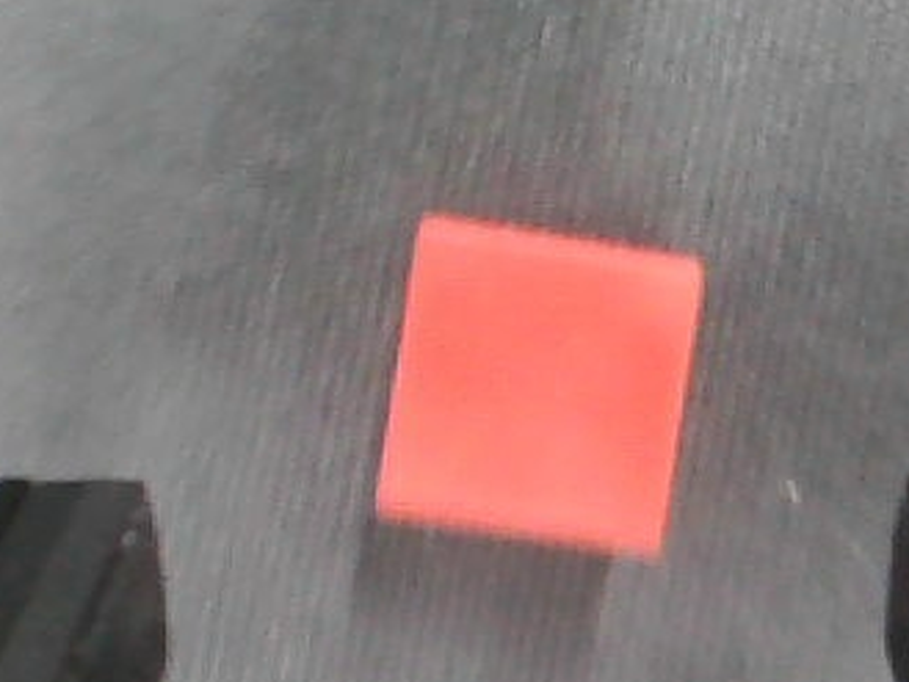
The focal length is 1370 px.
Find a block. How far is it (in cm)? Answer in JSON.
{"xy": [540, 382], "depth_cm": 16.2}
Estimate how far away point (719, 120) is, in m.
0.20
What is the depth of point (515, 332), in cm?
16.2
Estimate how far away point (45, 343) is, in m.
0.20
